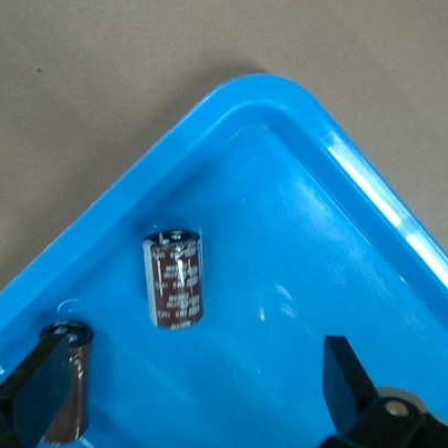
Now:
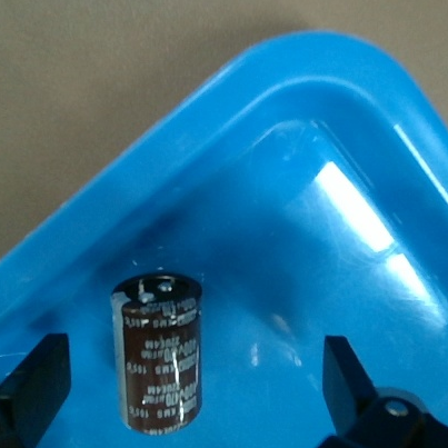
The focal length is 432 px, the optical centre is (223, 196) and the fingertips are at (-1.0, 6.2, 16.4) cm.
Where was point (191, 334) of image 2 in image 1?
[194, 263]
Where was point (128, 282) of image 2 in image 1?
[152, 235]
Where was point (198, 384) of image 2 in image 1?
[200, 296]
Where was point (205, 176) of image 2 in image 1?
[198, 163]
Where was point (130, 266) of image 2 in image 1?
[152, 227]
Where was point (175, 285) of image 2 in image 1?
[182, 235]
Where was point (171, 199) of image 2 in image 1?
[177, 179]
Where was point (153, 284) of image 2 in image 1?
[169, 235]
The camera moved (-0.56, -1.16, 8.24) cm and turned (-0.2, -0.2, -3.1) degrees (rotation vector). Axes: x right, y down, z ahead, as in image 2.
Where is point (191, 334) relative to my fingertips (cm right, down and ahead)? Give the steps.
In image 1: (194, 263)
Lens distortion: small
With the camera's turn undone = (194, 263) rotated by (0.2, 0.2, 3.1) degrees = (192, 260)
Parallax in y = 260 - 334 = -74 px
Pixels from centre = 260 - 196 = 64 px
Depth = (focal length × move down - pixels from centre × move ahead) / parallax = (432 × (-1.16) - 64 × 8.24) / (-74) = (-501.12 - 527.36) / (-74) = -1028.48 / (-74) = 13.9 cm
Right of the camera = (x - centre x) × depth / focal length = (191 - 223) × 13.9 / 432 = -1.0 cm
Down from the camera = (y - centre y) × depth / focal length = (334 - 196) × 13.9 / 432 = 4.4 cm
From the fingertips = (right, down, depth) - fingertips = (-1.0, 4.4, 13.9) - (-1.0, 6.2, 16.4) = (0.0, -1.8, -2.5) cm
Between the fingers? no
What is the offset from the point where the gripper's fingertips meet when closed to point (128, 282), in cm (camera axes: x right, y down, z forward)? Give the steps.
In image 1: (152, 235)
Lens distortion: small
With the camera's turn undone = (152, 235) rotated by (0.2, 0.2, 3.1) degrees = (152, 230)
Parallax in y = 230 - 282 = -52 px
Pixels from centre = 230 - 196 = 34 px
Depth = (focal length × move down - pixels from centre × move ahead) / parallax = (432 × (-1.16) - 34 × 8.24) / (-52) = (-501.12 - 280.16) / (-52) = -781.28 / (-52) = 15.0 cm
Right of the camera = (x - centre x) × depth / focal length = (128 - 223) × 15.0 / 432 = -3.3 cm
Down from the camera = (y - centre y) × depth / focal length = (282 - 196) × 15.0 / 432 = 3.0 cm
From the fingertips = (right, down, depth) - fingertips = (-3.3, 3.0, 15.0) - (-1.0, 6.2, 16.4) = (-2.3, -3.2, -1.4) cm
Between the fingers? no
